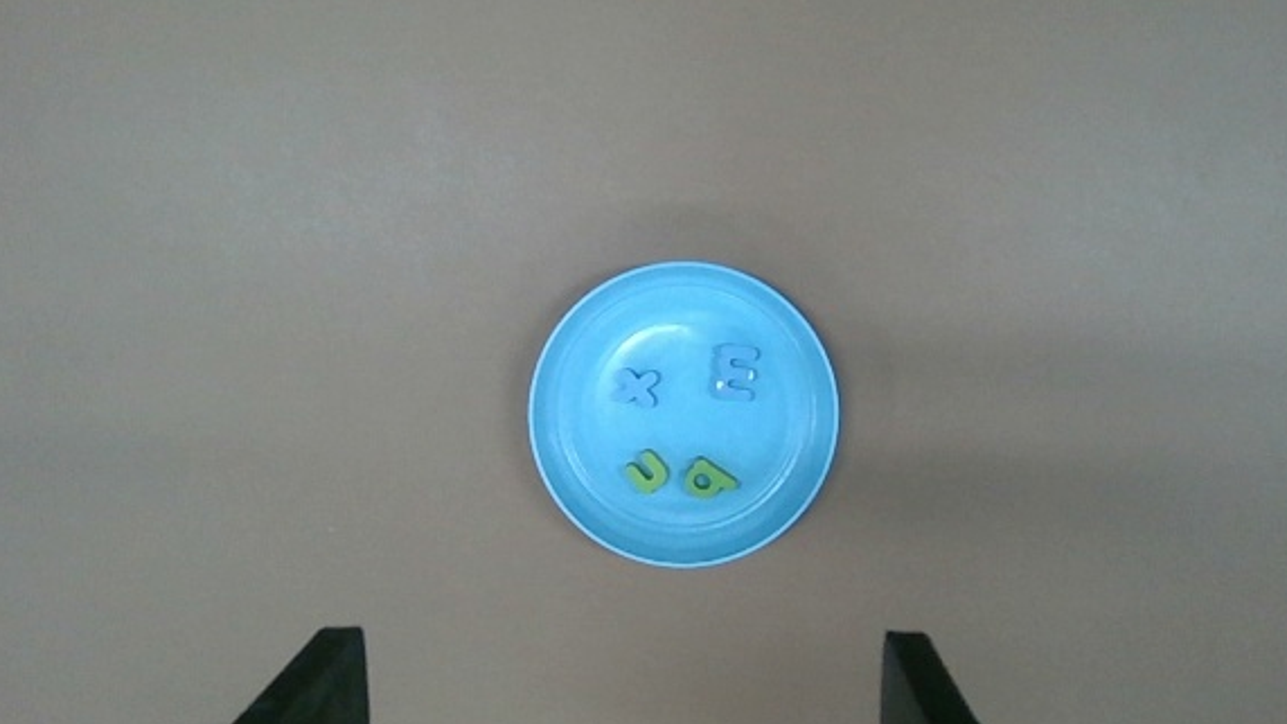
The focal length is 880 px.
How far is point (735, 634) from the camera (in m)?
0.605
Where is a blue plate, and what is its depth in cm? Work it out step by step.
Position in the image: (684, 386)
Edges: (530, 415), (837, 415)
Apparent size = 837 - 530 = 307 px
Actual size ≈ 19.9 cm
Depth = focal length × actual size / apparent size = 880 × 19.9 / 307 = 57.0 cm
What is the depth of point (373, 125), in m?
0.568
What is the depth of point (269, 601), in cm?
60.1
